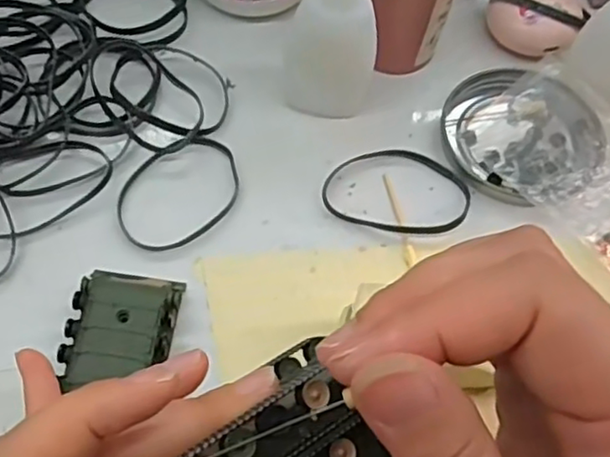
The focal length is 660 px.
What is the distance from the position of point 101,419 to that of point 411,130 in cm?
25.0

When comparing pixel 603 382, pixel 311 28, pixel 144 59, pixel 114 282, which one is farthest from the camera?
pixel 144 59

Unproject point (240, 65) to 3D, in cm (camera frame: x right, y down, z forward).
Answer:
(-3.6, -8.8, 36.9)

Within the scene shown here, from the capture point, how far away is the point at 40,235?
0.30 meters

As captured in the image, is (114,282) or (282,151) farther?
(282,151)

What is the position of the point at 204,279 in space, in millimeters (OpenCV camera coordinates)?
(-46, 23, 301)

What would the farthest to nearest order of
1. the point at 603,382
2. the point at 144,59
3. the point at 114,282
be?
the point at 144,59
the point at 114,282
the point at 603,382

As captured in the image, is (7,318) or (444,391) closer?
(444,391)

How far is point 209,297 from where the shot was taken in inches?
11.68

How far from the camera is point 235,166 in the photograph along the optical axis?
0.33 metres

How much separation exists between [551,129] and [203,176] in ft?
0.60

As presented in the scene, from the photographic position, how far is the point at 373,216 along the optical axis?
324mm

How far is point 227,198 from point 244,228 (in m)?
0.02

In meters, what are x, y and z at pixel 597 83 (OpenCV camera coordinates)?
(0.146, -0.072, 0.356)

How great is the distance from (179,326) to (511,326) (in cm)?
18.6

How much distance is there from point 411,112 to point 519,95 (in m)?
0.05

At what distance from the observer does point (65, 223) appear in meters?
0.31

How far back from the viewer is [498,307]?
0.425 ft

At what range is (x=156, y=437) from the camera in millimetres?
166

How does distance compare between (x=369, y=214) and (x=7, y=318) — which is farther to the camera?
(x=369, y=214)

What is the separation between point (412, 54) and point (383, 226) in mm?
99

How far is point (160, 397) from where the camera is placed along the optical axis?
6.04 inches

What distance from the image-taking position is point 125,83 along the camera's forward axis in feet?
1.17
